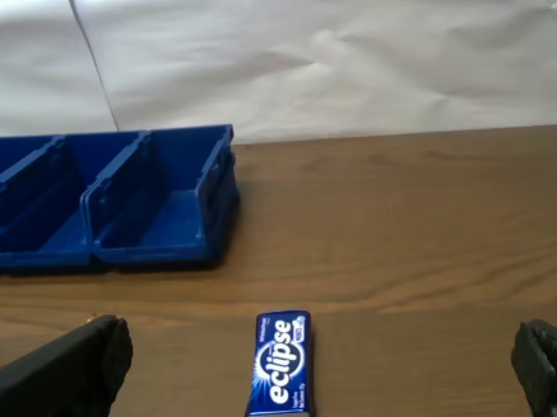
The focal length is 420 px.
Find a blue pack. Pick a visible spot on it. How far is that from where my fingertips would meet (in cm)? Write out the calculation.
Where the fingertips would meet: pixel (326, 320), depth ≈ 9.9 cm
Blue pack: pixel (283, 351), depth ≈ 26.5 cm
Forward = object depth − fingertip depth = 26.5 − 9.9 = 16.6 cm
Right of the fingertips ≈ -2.7 cm
Down from the fingertips ≈ 7.1 cm
Straight-line distance = √(forward² + right² + down²) = √(16.6² + (-2.7)² + 7.1²) = 18.3 cm
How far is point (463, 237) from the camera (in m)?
0.398
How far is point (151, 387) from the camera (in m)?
0.276
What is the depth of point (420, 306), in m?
0.325
